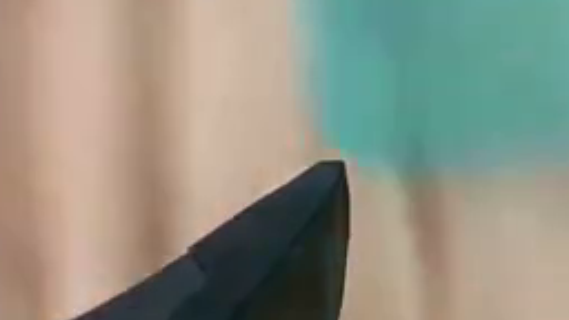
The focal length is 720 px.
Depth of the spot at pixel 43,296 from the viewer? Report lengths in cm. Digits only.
29.0
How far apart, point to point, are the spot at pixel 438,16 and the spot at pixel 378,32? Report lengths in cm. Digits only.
2.6
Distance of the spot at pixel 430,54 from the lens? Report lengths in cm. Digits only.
28.8
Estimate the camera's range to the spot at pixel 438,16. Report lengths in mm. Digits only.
290
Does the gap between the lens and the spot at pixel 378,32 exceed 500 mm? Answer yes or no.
no
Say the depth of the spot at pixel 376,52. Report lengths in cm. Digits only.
29.0
